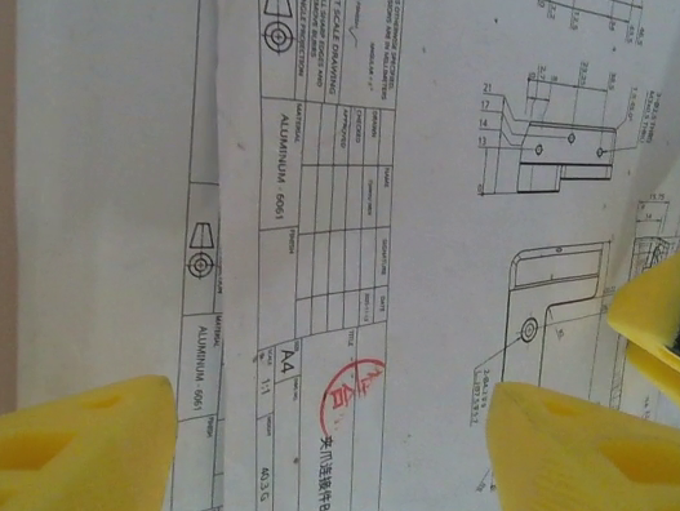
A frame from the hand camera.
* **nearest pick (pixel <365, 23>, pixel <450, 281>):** pixel <365, 23>
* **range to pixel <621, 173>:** 17.8 cm
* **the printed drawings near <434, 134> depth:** 13.3 cm
